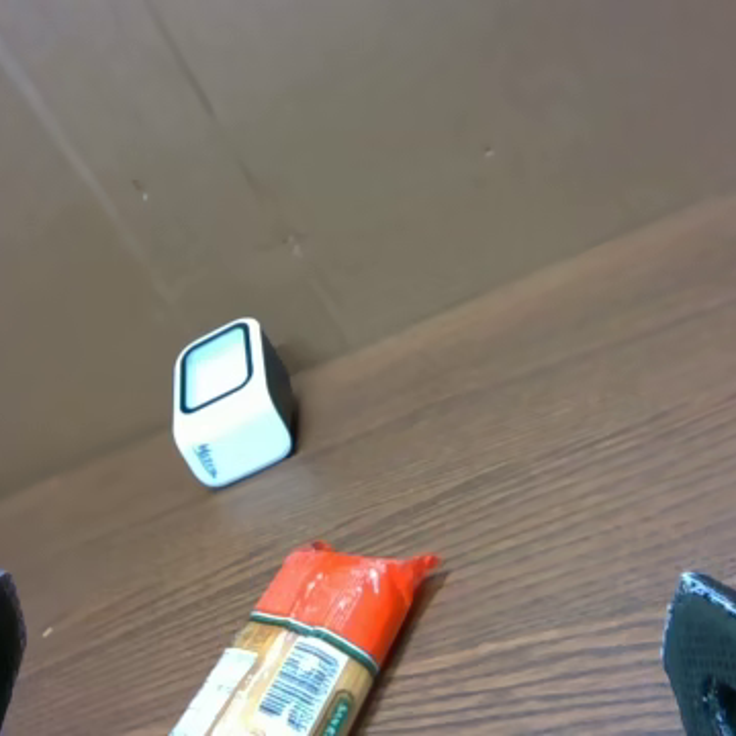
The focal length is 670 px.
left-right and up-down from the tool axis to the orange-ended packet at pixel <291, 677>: 2.3 centimeters left, 17.9 centimeters down.
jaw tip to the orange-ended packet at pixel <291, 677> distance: 22.7 centimeters.
